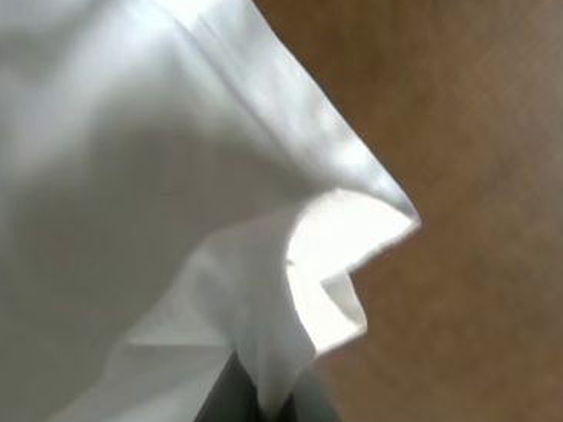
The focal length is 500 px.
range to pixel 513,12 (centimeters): 12.4
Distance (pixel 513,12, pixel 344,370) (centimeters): 11.9
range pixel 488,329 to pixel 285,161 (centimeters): 8.3
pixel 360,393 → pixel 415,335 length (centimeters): 3.0
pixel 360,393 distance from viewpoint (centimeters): 17.2
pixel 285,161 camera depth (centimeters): 14.1
